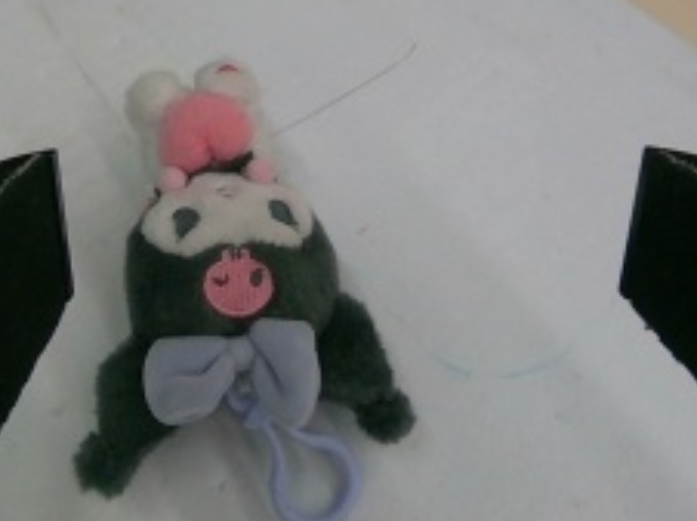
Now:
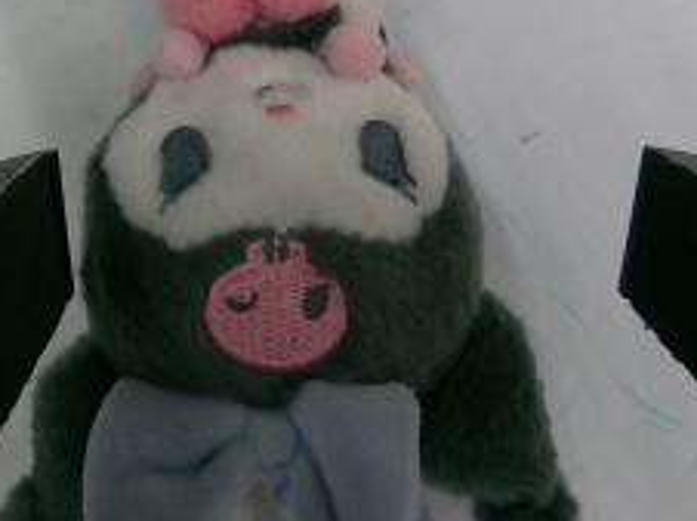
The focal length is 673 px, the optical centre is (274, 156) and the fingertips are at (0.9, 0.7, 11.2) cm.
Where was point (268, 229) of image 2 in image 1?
[231, 244]
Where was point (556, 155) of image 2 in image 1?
[378, 239]
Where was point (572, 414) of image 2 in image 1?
[409, 376]
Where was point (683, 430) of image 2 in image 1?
[471, 377]
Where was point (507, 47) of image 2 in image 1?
[343, 185]
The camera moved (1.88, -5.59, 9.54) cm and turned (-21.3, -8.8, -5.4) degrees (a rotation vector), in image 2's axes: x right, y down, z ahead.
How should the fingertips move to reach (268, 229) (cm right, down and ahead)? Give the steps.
Match in image 1: (231, 244)
Lens distortion: small
Without the rotation = (231, 244) rotated by (21.3, 8.8, 5.4) degrees = (340, -10)
Disparity in y = -10 - 229 = -239 px
Pixels from centre = -10 - 156 = -166 px
Depth = (focal length * move down - pixels from centre * move ahead) / disparity = (673 * (-5.59) - (-166) * 9.54) / (-239) = (-3762.07 - (-1583.64)) / (-239) = -2178.43 / (-239) = 9.1 cm
Right of the camera = (x - centre x) * depth / focal length = (268 - 274) * 9.1 / 673 = -0.1 cm
Down from the camera = (y - centre y) * depth / focal length = (229 - 156) * 9.1 / 673 = 1.0 cm
Offset = (right, down, depth) - fingertips = (-0.1, 1.0, 9.1) - (0.9, 0.7, 11.2) = (-1.0, 0.3, -2.1) cm
If I closed now, would that point be between the fingertips? yes
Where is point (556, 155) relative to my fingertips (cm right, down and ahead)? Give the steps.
Match in image 1: (378, 239)
Lens distortion: small
Without the rotation = (378, 239) rotated by (21.3, 8.8, 5.4) degrees = (495, -2)
Disparity in y = -2 - 155 = -157 px
Pixels from centre = -2 - 156 = -158 px
Depth = (focal length * move down - pixels from centre * move ahead) / disparity = (673 * (-5.59) - (-158) * 9.54) / (-157) = (-3762.07 - (-1507.32)) / (-157) = -2254.75 / (-157) = 14.4 cm
Right of the camera = (x - centre x) * depth / focal length = (556 - 274) * 14.4 / 673 = 6.0 cm
Down from the camera = (y - centre y) * depth / focal length = (155 - 156) * 14.4 / 673 = 0.0 cm
Offset = (right, down, depth) - fingertips = (6.0, 0.0, 14.4) - (0.9, 0.7, 11.2) = (5.1, -0.7, 3.2) cm
If I closed now, would that point be between the fingertips? no
